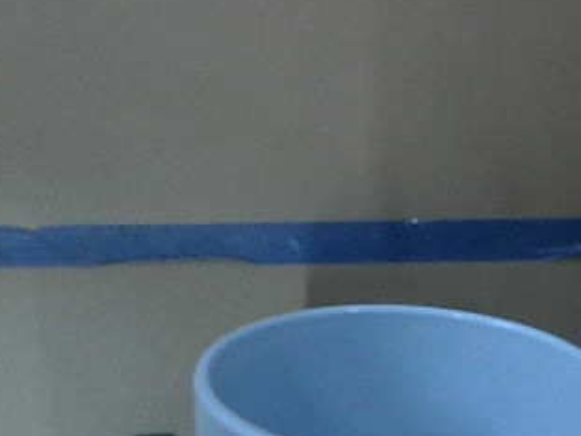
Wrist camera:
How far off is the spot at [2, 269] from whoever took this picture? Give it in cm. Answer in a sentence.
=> The estimated depth of the spot at [2, 269] from the camera is 21.4 centimeters.
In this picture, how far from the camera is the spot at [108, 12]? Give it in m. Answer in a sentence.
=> From the viewpoint of this photo, the spot at [108, 12] is 0.204 meters away.
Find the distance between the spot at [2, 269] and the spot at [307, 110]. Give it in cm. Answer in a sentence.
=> Between the spot at [2, 269] and the spot at [307, 110], the distance is 8.1 centimeters.
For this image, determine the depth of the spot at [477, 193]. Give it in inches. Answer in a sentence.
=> The z-distance from the camera to the spot at [477, 193] is 7.9 inches.
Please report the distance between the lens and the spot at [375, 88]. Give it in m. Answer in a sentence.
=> From the lens, the spot at [375, 88] is about 0.200 meters away.
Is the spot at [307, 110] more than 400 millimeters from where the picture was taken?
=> Nope.
